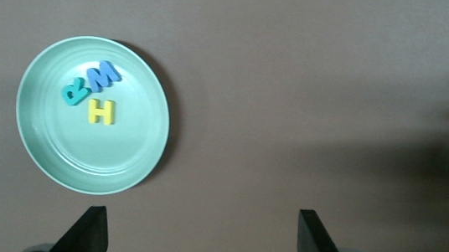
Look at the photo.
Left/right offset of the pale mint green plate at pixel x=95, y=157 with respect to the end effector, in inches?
left: 6.3
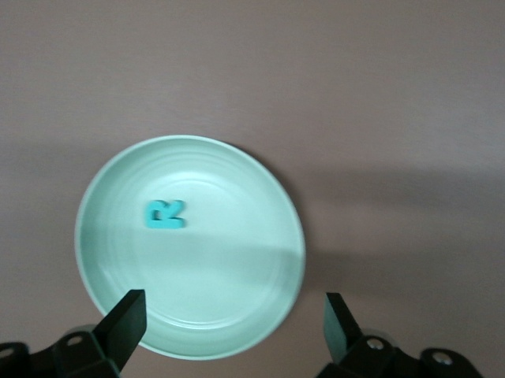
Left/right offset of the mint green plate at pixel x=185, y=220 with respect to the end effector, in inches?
left: 2.1
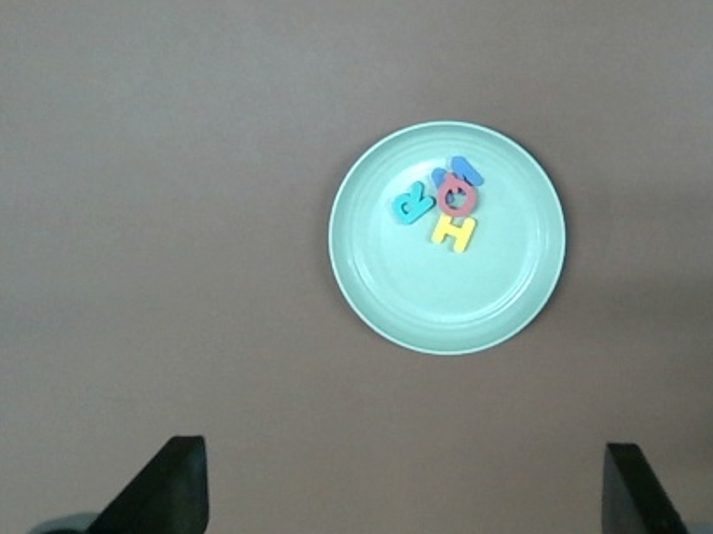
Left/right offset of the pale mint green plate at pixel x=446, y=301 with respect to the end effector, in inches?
right: 0.3
